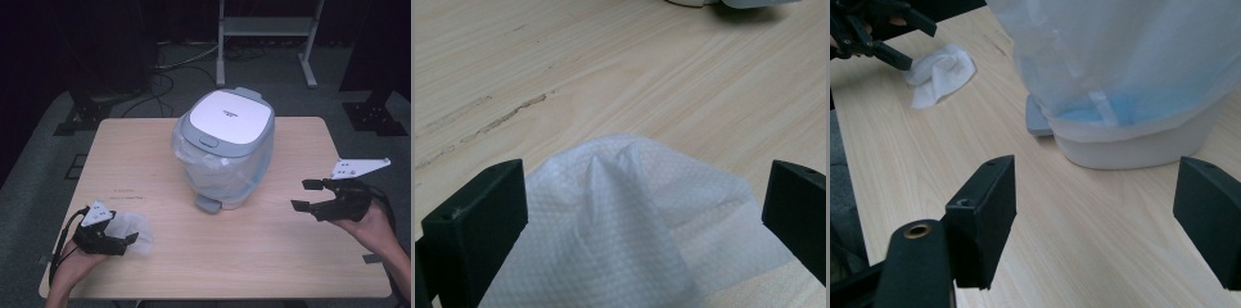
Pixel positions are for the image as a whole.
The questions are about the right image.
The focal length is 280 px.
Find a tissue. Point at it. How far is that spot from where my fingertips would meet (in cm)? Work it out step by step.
Where the fingertips would meet: pixel (1090, 170), depth: about 11.2 cm
Tissue: pixel (941, 73), depth: about 42.7 cm
Ahead = object depth - fingertip depth = 42.7 - 11.2 = 31.5 cm
Right of the fingertips: about -20.4 cm
Down from the fingertips: about -13.0 cm
Distance = sqrt(ahead^2 + right^2 + down^2) = sqrt(31.5^2 + (-20.4)^2 + (-13.0)^2) = 39.7 cm
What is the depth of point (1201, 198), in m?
0.086
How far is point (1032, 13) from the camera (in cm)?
17.9
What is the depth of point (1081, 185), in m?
0.304
